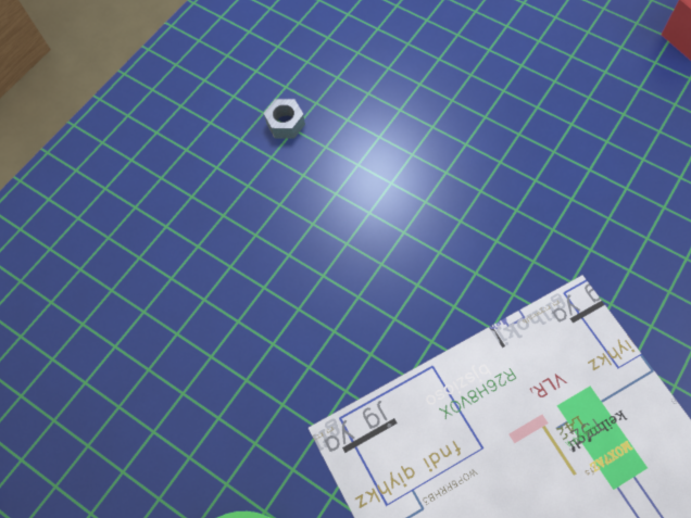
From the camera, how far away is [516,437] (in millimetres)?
414

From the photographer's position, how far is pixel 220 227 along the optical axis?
487 millimetres

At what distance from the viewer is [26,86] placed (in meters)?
1.520

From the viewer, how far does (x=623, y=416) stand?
1.363 feet

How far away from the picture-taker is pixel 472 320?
44.7 cm

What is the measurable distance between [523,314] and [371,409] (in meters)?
0.119

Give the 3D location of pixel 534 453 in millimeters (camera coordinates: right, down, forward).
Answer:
(116, 119, 409)

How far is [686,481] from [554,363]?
0.102 m

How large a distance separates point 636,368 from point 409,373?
14.6 cm

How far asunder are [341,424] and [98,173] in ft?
0.855

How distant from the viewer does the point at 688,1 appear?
0.500 m

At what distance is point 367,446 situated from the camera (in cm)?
41.7

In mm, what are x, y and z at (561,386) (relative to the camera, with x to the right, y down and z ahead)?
(137, 81, 426)

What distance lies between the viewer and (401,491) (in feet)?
1.329

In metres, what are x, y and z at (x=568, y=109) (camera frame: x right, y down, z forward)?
(0.170, -0.114, 0.513)

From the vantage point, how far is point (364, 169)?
1.642 feet
